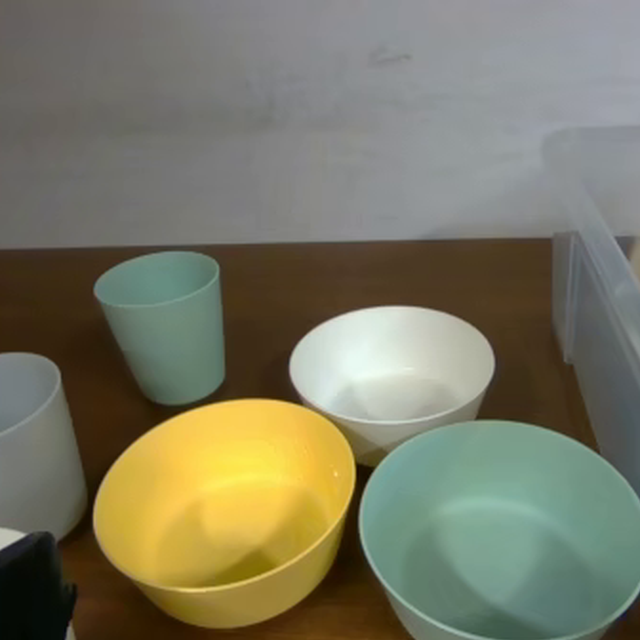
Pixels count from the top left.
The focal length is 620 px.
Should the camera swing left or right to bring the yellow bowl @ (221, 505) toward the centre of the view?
left
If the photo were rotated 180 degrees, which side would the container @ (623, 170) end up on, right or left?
left
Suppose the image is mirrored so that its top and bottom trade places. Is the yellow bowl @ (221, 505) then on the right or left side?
left
